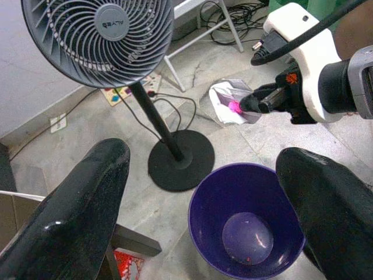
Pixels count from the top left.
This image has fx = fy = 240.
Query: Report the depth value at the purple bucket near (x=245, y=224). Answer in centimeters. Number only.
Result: 81.9
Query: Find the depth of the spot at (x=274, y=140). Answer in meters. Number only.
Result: 0.970
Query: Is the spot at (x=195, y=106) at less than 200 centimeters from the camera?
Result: Yes.
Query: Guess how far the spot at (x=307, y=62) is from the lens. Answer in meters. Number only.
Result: 0.204
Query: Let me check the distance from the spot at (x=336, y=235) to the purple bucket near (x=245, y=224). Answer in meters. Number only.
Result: 0.810
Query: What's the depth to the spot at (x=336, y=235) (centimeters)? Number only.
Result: 6.7
